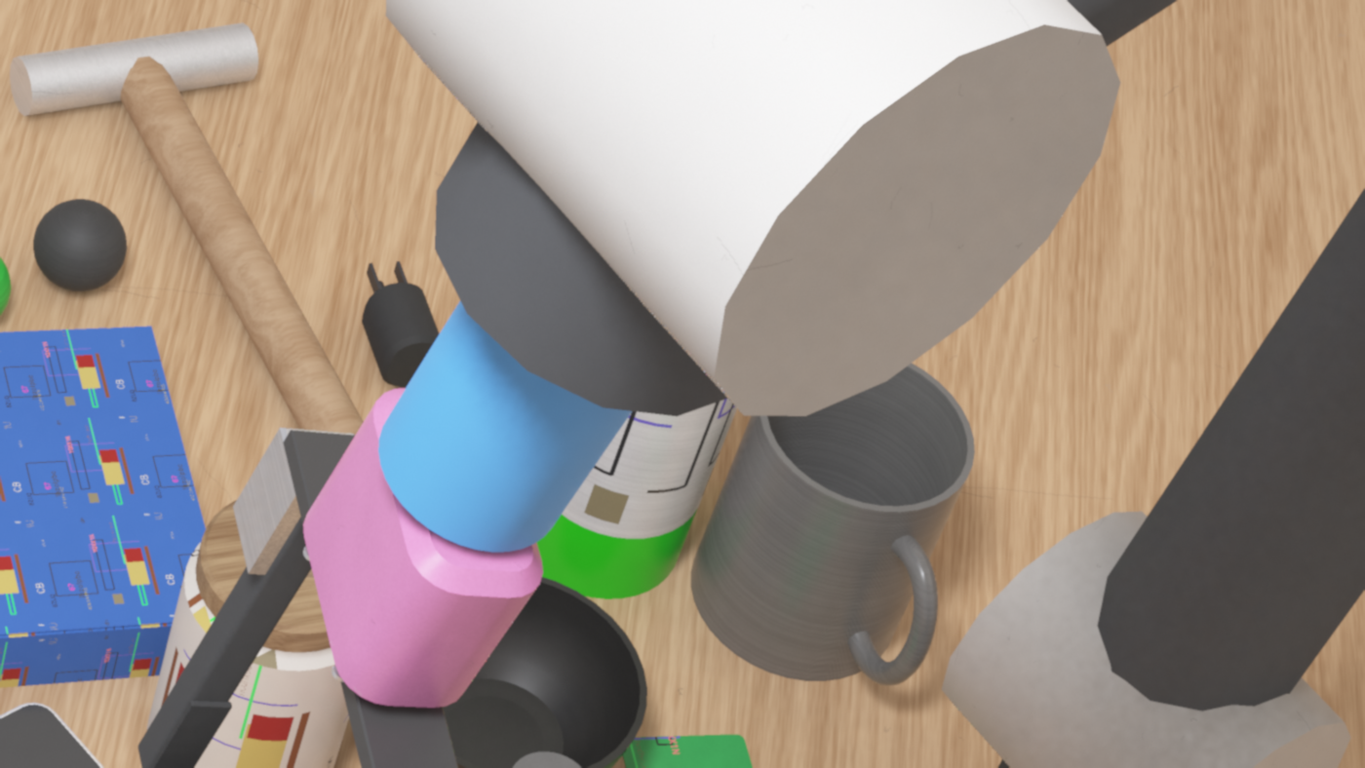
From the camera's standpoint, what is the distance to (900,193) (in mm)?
706

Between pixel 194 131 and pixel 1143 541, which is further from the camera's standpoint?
pixel 194 131

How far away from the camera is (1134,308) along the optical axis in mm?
1772

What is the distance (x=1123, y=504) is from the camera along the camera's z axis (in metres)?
1.680

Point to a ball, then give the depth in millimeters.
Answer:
[80, 245], 1576 millimeters

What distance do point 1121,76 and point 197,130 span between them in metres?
0.498

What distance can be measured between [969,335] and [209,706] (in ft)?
2.697

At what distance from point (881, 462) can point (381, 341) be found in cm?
22.1

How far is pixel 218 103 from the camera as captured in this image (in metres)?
1.707

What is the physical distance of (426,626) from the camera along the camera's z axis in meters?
0.830

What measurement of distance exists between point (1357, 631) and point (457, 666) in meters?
0.892

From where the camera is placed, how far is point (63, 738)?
1.433 metres

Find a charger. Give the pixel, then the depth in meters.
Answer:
(398,326), 1.596 meters

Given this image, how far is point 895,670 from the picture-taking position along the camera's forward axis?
1.514m

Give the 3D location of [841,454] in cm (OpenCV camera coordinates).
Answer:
(6.8, 3.0, 158.7)

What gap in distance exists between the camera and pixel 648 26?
2.293ft

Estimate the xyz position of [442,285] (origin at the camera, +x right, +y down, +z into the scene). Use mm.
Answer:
(-107, -44, 1664)

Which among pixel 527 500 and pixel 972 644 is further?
pixel 972 644

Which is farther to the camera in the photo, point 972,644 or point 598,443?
point 972,644
